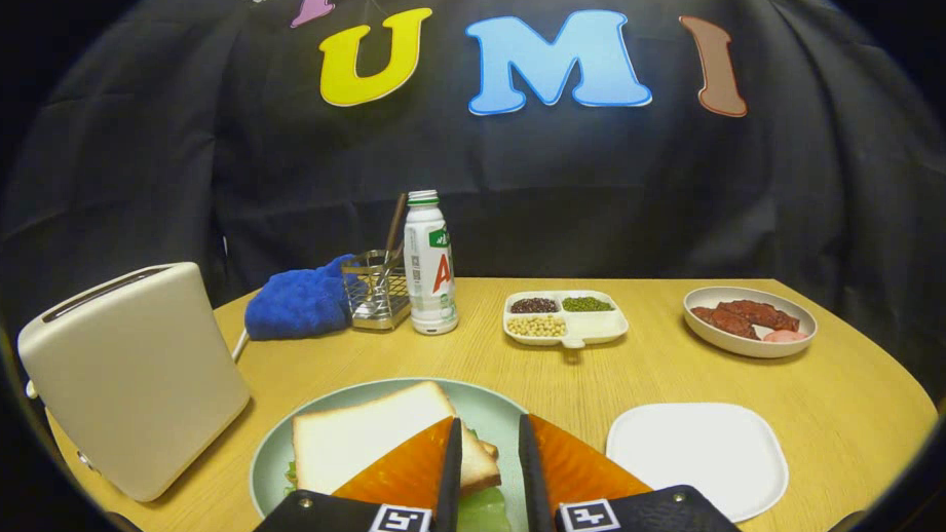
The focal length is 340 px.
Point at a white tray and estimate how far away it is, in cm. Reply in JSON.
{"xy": [600, 327], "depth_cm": 43.2}
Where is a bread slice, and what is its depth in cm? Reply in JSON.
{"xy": [344, 424], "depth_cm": 18.0}
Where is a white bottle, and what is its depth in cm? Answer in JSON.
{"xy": [426, 241], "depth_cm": 42.7}
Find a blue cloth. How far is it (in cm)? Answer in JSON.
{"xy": [299, 303], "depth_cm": 44.7}
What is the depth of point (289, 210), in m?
0.77
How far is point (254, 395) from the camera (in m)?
0.30
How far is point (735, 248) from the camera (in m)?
0.60
